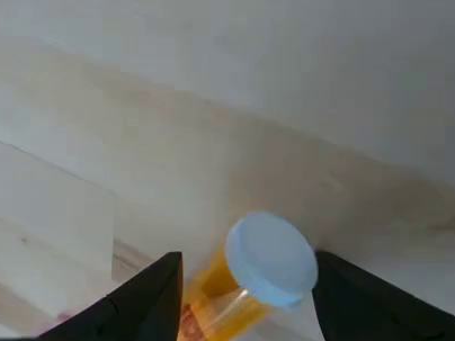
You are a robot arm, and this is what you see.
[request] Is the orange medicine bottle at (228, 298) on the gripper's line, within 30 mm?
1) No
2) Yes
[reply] 2
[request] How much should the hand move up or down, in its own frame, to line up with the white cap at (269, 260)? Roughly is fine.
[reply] 9 mm up
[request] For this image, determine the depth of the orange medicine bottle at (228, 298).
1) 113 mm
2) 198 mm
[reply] 1
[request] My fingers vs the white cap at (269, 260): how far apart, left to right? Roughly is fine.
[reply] 4 mm right
